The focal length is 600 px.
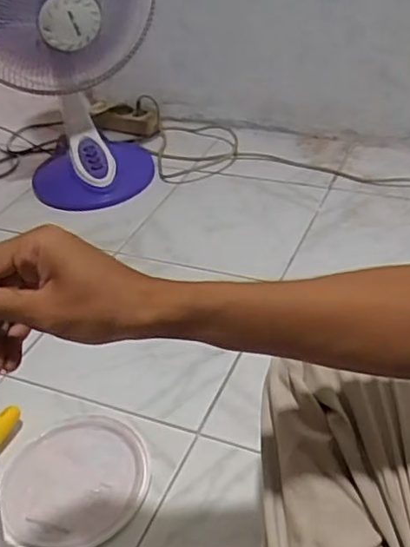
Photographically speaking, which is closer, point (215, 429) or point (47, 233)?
point (47, 233)

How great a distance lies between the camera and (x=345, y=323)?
1.299ft

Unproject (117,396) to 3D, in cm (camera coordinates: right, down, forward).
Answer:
(-11.6, 16.4, 82.0)

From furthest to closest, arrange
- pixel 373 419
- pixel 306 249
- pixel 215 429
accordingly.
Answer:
pixel 306 249 → pixel 215 429 → pixel 373 419

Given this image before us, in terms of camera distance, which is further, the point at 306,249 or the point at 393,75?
the point at 393,75

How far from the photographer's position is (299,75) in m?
1.284

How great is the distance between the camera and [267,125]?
1367 mm

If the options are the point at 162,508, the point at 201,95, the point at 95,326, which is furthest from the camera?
the point at 201,95

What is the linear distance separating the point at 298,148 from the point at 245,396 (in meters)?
0.705

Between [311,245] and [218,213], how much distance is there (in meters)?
0.208

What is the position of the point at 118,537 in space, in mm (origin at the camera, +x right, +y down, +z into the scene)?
(-92, 283, 662)

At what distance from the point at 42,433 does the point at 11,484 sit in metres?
0.073

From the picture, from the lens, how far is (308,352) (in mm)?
406

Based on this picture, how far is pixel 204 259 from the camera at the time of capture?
104.8 centimetres

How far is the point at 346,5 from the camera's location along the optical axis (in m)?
1.131

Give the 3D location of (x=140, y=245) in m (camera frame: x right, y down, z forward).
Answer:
(-0.113, -0.050, 1.069)

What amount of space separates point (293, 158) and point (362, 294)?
3.040 ft

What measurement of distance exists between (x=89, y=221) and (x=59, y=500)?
23.87 inches

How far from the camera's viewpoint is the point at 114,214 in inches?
47.00

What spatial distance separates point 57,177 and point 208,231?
0.410 meters

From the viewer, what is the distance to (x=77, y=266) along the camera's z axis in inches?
15.33

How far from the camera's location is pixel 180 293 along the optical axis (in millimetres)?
401

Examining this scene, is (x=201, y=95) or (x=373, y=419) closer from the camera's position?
(x=373, y=419)
